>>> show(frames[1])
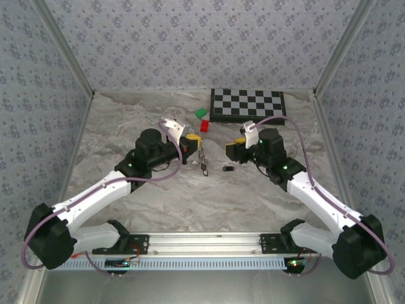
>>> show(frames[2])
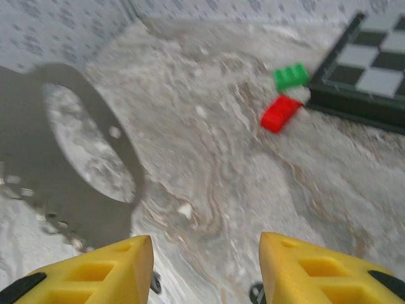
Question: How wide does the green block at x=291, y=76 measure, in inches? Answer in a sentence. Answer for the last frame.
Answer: I'd estimate 1.9 in.

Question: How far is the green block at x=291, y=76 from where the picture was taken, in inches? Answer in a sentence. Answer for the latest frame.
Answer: The green block at x=291, y=76 sits about 15.0 in away.

